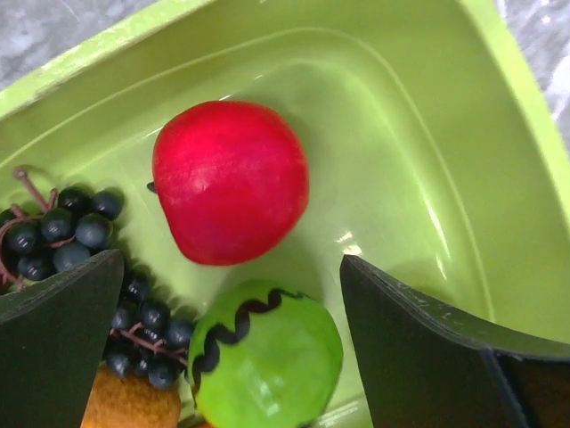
### To push the brown fuzzy fruit at column 128, row 405 toward the gripper, which side of it should your hand go on, left or right, as seen from the camera?
left

### If you packed items into a bag while scanning the picture left to right, would the red fruit at column 230, row 164 go in after the brown fuzzy fruit at column 128, row 405?
yes

